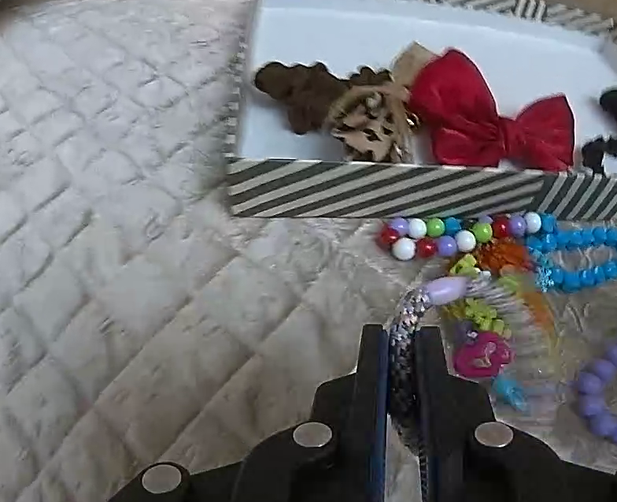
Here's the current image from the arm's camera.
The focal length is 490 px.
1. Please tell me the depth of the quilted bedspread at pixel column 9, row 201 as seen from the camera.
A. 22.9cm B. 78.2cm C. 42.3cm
A.
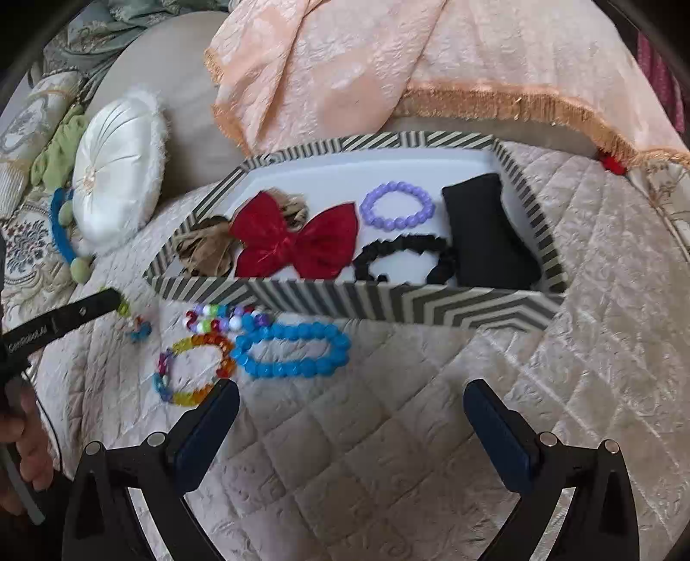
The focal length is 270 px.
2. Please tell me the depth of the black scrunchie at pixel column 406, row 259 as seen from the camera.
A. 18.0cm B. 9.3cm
A.
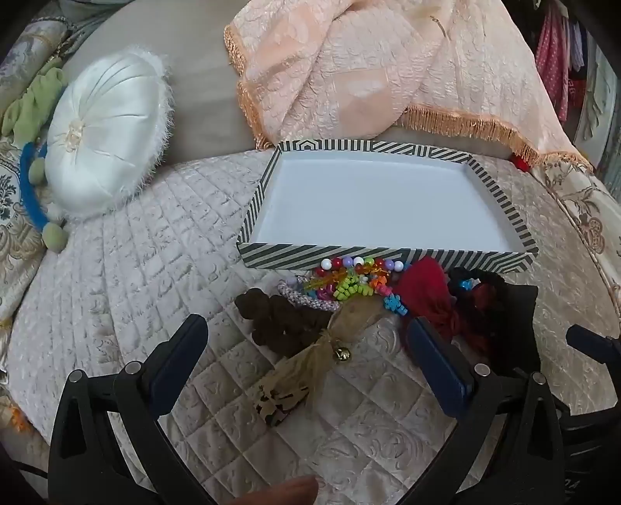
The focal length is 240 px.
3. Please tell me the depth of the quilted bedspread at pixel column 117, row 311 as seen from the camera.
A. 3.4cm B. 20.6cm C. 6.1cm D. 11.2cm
B.
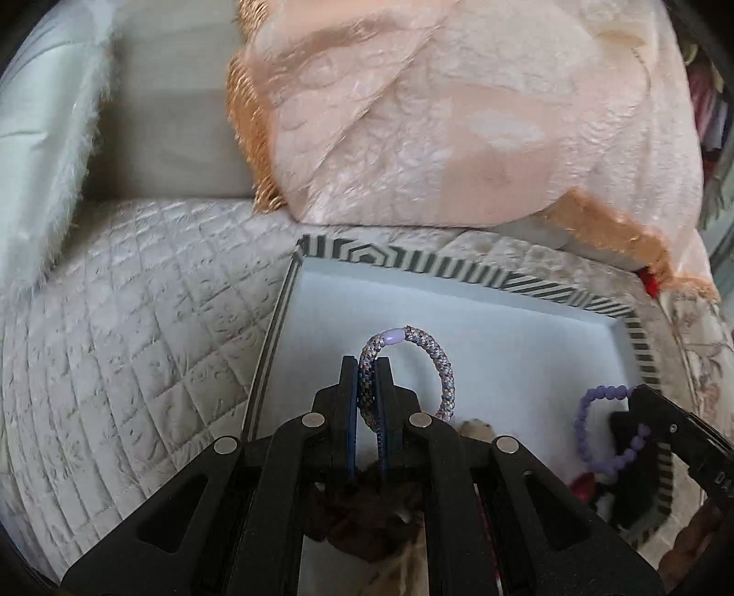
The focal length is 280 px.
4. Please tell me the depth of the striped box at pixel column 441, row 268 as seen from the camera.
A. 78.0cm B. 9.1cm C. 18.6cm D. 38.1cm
C.
